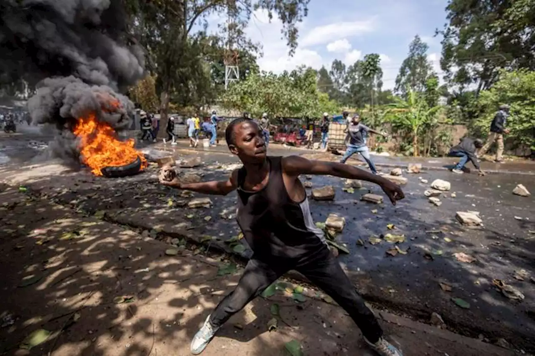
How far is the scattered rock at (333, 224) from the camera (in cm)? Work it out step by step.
Endpoints: (326, 219), (344, 225)
Actual size ≈ 29.9 cm
Size in pixels = √((344 - 326)² + (225 - 219)²) = 19 px
Focal length ≈ 290 px
Distance from the camera = focal length · actual size / size in pixels = 290 · 29.9 / 19 = 456.4 cm
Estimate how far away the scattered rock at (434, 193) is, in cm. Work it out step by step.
Endpoints: (423, 193), (442, 191)
Actual size ≈ 40.3 cm
Size in pixels = √((442 - 423)² + (193 - 191)²) = 19 px
Distance from the camera = focal length · actual size / size in pixels = 290 · 40.3 / 19 = 615.1 cm
